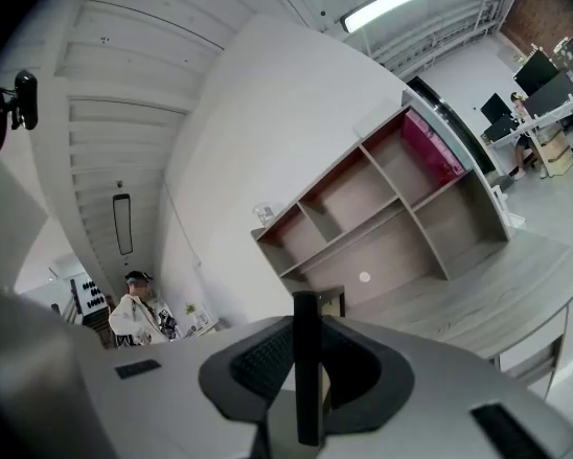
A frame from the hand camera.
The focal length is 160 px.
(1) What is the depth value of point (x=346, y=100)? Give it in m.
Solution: Maybe 0.553 m.
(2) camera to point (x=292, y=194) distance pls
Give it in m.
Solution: 0.776 m from the camera.
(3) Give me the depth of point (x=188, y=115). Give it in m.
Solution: 1.271 m or so.
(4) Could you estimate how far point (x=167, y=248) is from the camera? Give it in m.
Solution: Around 2.015 m.
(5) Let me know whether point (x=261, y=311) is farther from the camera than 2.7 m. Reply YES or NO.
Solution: NO
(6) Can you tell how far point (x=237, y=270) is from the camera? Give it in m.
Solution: Maybe 1.130 m.
